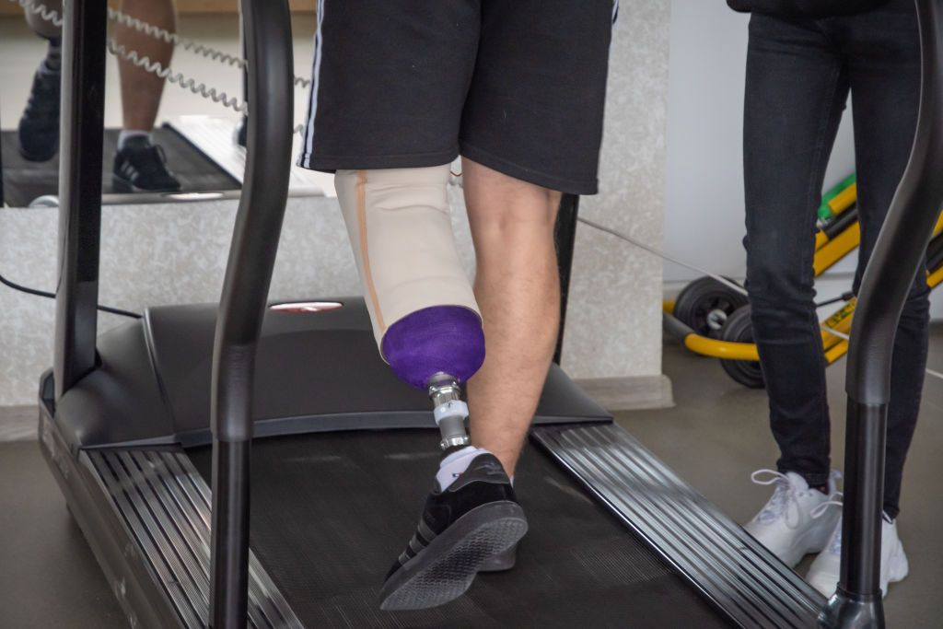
| the black athletic shoe located at x=456, y=539 camera distance | 2.20 meters |
| true distance the black athletic shoe located at x=456, y=539 to the purple prosthetic socket cover located at x=435, y=344 | 0.25 meters |
| camera range to the prosthetic ankle connector | 2.25 meters |
| direct distance point x=435, y=299–the prosthetic ankle connector located at x=448, y=410 | 0.14 meters |
| the purple prosthetic socket cover depth value | 2.23 meters |
| point-to-point distance point x=552, y=59–point x=531, y=6 | 0.08 meters |
| point x=552, y=59 distance to camera | 2.42 meters |
